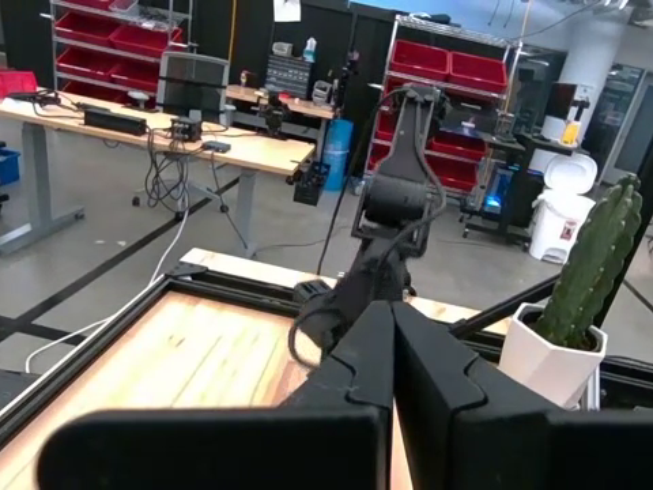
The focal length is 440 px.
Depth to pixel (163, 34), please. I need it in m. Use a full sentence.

In camera coordinates, pixel (163, 34) has a depth of 4.767 m.

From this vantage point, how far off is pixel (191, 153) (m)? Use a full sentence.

The estimated depth of pixel (191, 153) from the camera is 2.085 m.

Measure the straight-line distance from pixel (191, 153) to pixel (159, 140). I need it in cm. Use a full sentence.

The distance from pixel (191, 153) to pixel (159, 140) is 17.2 cm.

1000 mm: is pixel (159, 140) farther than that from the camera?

Yep

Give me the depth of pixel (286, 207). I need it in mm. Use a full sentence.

The depth of pixel (286, 207) is 3917 mm.

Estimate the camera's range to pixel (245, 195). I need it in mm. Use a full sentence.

The distance from the camera to pixel (245, 195) is 2653 mm.

